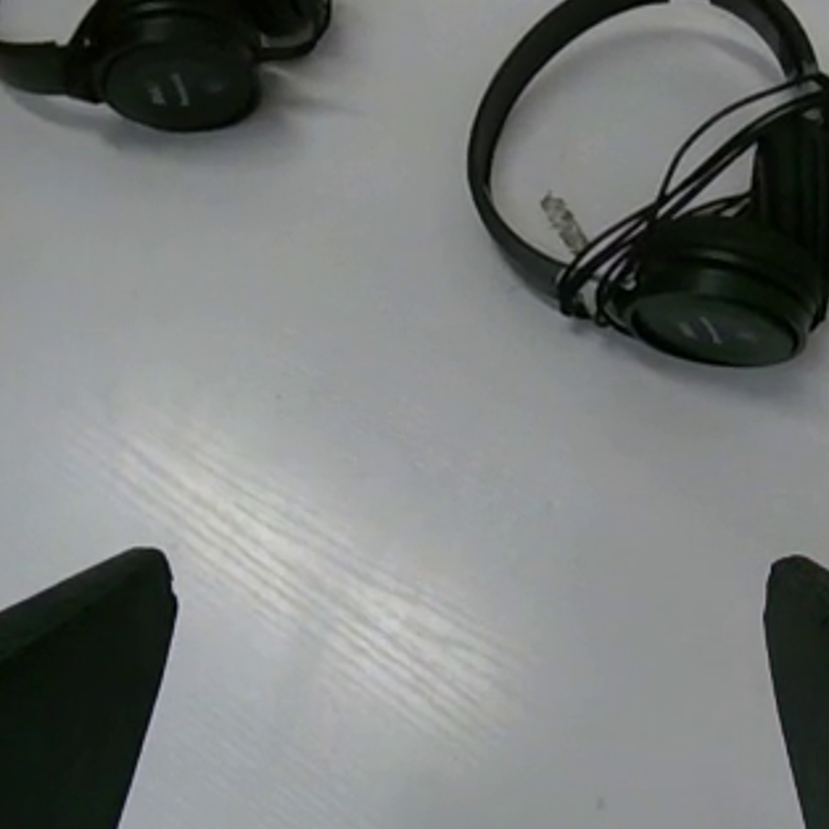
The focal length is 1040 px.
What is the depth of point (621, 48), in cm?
46.1
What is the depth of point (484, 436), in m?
0.406
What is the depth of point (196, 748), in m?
0.373
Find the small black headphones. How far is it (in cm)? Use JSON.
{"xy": [719, 281], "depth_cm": 35.2}
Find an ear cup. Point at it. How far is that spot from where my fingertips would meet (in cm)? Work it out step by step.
Where the fingertips would meet: pixel (462, 577), depth ≈ 14.9 cm
Ear cup: pixel (172, 62), depth ≈ 41.0 cm
Forward = object depth - fingertip depth = 41.0 - 14.9 = 26.1 cm
Right of the fingertips ≈ -12.6 cm
Down from the fingertips ≈ -17.1 cm
Distance = √(forward² + right² + down²) = √(26.1² + (-12.6)² + (-17.1)²) = 33.7 cm
